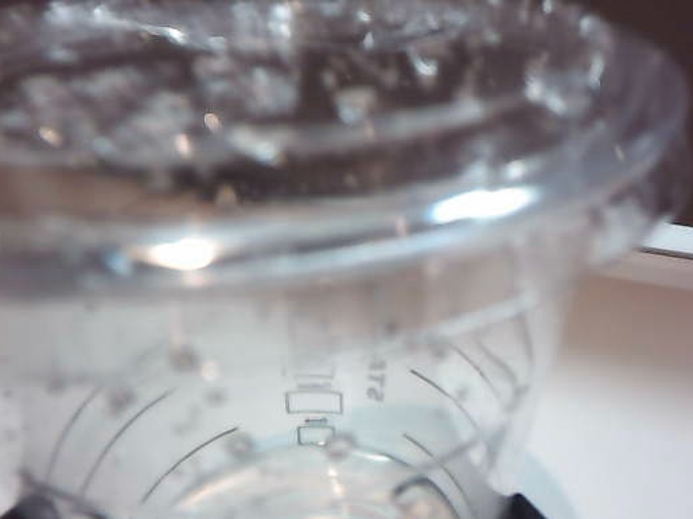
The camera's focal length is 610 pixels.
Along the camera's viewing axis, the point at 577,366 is 23.8 centimetres out.
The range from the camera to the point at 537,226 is 31.4 centimetres.
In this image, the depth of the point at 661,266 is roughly 29.9 centimetres.
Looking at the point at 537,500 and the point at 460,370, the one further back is the point at 460,370.
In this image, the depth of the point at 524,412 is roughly 21.8 centimetres.
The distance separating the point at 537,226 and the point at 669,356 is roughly 9.6 centimetres.
